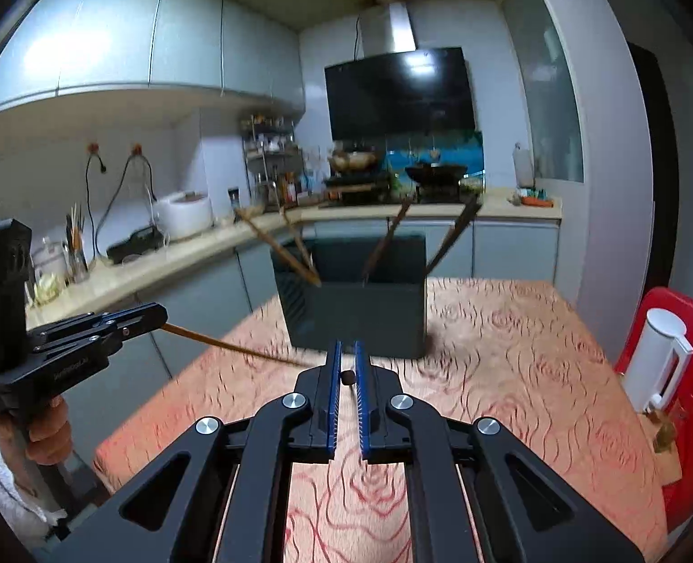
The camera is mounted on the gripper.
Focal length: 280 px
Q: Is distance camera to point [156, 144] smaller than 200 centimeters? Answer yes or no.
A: Yes.
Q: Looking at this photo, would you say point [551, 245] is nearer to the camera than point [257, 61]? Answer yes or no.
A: Yes.
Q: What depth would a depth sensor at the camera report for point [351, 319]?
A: 37.0 centimeters.
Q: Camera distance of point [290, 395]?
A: 8.0 centimeters.
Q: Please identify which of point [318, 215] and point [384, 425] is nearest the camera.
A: Point [384, 425].
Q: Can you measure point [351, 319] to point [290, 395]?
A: 29.1 centimeters.
